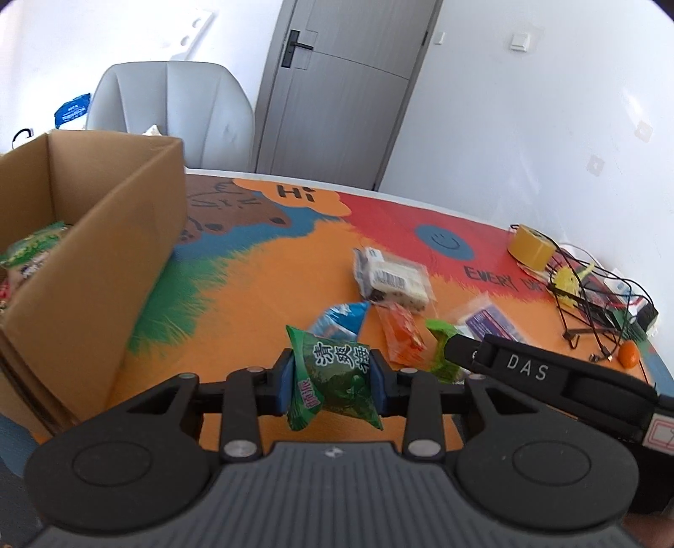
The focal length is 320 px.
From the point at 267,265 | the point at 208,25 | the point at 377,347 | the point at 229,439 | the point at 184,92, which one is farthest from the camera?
the point at 208,25

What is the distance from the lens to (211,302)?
22.4 centimetres

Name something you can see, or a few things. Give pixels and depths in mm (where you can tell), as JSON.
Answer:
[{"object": "open cardboard box", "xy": [126, 235], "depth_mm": 136}, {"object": "orange fruit", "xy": [629, 353]}, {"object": "dark green snack packet", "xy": [332, 374], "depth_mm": 130}, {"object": "grey chair", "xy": [172, 110], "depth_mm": 670}, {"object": "door", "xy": [341, 84], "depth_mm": 1558}]

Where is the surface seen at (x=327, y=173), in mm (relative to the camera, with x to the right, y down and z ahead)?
(-35, -696, 1918)

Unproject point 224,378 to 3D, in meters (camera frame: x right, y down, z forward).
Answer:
(-0.066, 0.059, 0.178)

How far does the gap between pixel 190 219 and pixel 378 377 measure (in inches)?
10.82

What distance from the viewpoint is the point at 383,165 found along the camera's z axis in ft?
6.348

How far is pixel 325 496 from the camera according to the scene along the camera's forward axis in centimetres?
4.6

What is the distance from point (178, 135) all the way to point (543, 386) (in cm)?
90.6

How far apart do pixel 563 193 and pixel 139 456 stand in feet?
3.448

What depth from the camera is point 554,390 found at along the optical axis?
0.093m

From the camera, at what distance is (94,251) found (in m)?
0.107

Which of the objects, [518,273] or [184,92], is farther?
[184,92]

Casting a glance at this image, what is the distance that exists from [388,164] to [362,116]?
358 millimetres

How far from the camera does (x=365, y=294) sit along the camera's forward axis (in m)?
0.255

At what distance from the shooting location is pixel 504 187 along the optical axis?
98.3cm

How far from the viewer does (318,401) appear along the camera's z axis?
129 mm

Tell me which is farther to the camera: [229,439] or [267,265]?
[267,265]
